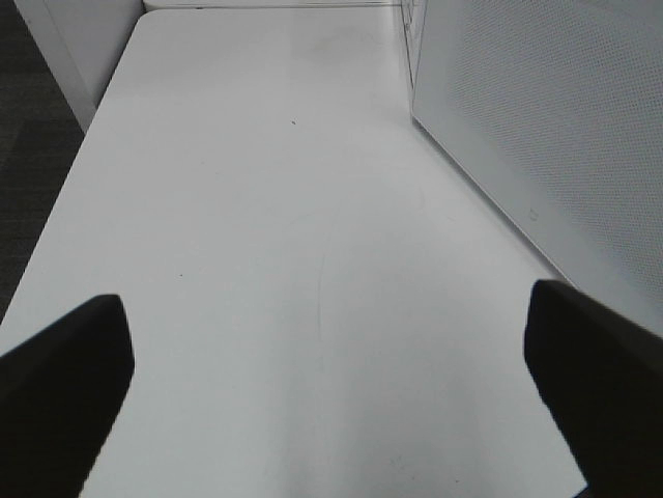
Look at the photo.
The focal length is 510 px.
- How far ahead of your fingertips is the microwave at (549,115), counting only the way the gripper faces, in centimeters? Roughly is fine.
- approx. 26 cm
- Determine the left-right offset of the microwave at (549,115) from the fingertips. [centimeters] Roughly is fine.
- right: 16 cm
